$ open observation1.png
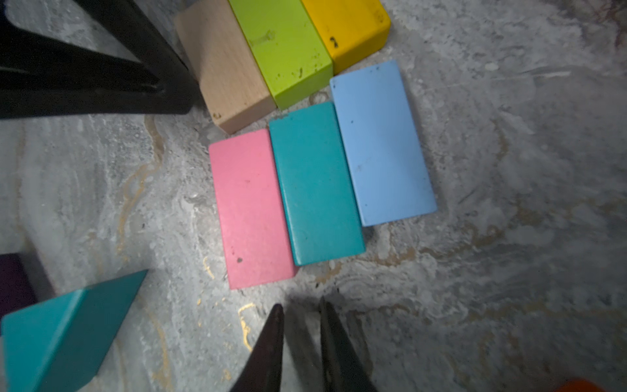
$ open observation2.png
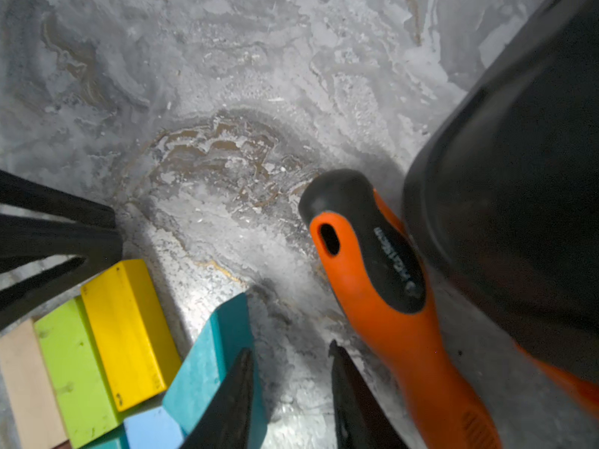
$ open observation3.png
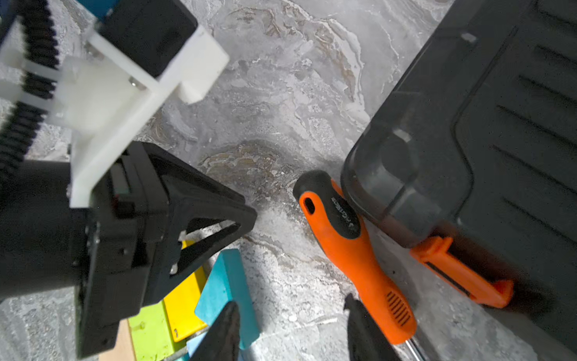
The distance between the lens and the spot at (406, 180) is 11.7 centimetres.
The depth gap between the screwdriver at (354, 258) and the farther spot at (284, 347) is 2.6 centimetres.
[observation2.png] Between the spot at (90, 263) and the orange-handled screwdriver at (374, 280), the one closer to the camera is the orange-handled screwdriver at (374, 280).
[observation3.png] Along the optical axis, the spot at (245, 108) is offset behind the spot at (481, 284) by 11.8 centimetres.
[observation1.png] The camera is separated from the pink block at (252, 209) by 9.2 centimetres.
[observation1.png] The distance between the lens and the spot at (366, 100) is 9.1 centimetres.
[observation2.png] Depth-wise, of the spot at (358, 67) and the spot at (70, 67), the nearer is the spot at (358, 67).
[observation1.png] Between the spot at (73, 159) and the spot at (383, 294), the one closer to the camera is the spot at (383, 294).
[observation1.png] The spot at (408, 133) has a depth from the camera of 8.7 centimetres.
